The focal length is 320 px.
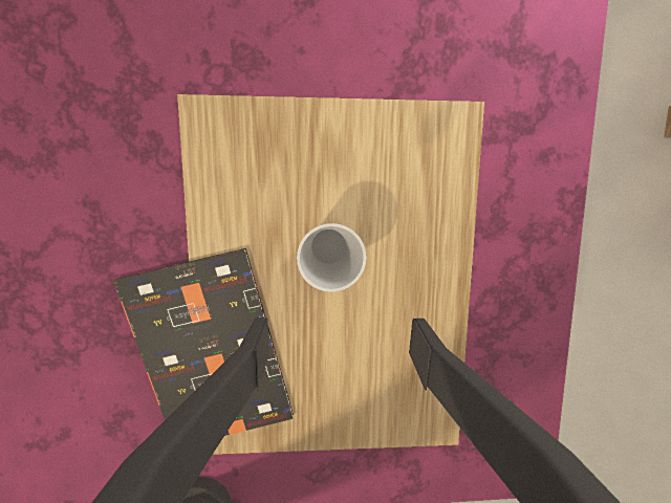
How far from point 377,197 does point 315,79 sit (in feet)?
0.54

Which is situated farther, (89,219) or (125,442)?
(125,442)

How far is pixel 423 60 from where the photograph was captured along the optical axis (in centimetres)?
39.2

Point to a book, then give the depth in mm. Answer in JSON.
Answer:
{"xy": [200, 331], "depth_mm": 420}

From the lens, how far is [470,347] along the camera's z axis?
1.503 ft

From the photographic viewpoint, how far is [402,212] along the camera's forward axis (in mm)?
420

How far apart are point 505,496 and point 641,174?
1430 millimetres

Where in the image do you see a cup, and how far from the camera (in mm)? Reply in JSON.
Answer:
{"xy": [331, 257], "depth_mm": 420}

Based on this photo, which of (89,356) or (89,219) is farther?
(89,356)

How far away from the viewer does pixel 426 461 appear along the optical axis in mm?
485

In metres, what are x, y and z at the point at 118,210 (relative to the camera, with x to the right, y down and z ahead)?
(-0.272, -0.052, 0.400)

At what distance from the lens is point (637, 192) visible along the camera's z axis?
130.1cm

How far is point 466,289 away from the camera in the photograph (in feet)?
1.45

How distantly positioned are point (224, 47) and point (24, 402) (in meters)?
0.54

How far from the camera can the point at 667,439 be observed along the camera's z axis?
1.50 meters

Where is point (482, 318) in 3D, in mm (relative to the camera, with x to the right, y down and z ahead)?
(209, 94, 452)

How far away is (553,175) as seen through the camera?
42.5 centimetres

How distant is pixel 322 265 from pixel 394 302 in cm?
11.6

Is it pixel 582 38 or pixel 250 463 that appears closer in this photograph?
pixel 582 38
